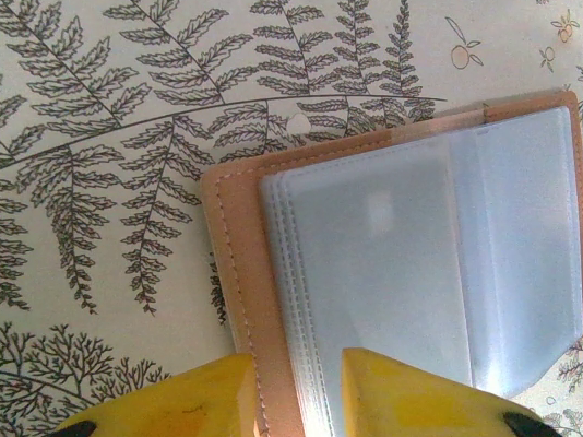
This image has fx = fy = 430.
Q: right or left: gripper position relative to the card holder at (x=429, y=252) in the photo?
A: left
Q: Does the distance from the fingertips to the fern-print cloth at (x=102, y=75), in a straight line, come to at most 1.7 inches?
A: no
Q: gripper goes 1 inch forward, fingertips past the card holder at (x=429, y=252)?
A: no
